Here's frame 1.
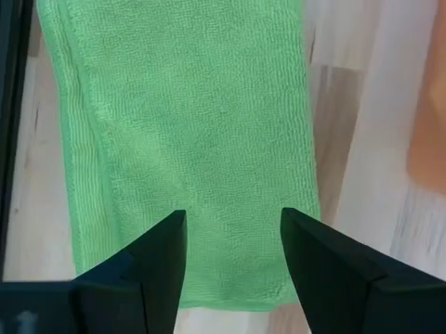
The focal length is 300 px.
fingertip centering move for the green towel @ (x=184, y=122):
23 mm to the left; 20 mm up
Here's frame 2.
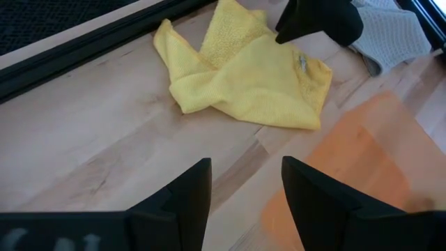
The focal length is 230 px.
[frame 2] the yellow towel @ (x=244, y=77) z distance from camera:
292 mm
